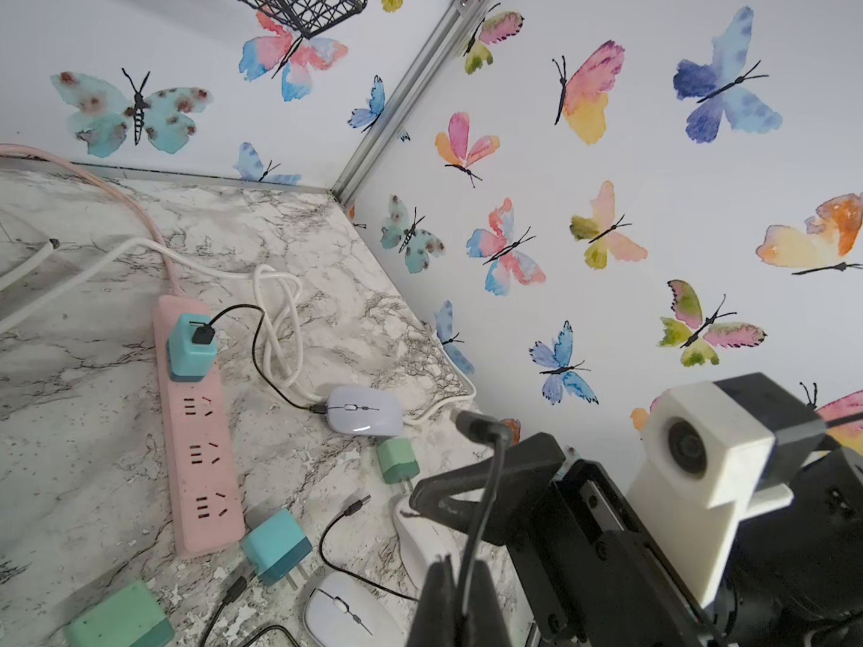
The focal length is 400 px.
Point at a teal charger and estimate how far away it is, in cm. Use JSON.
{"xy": [191, 349], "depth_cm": 33.4}
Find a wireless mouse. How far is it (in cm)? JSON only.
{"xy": [365, 412], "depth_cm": 49.7}
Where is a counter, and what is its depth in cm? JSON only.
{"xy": [53, 331], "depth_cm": 33.6}
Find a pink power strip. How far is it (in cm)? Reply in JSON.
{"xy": [197, 430], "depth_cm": 34.8}
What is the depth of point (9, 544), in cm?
25.8
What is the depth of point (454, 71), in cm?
68.6
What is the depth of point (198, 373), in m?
0.356
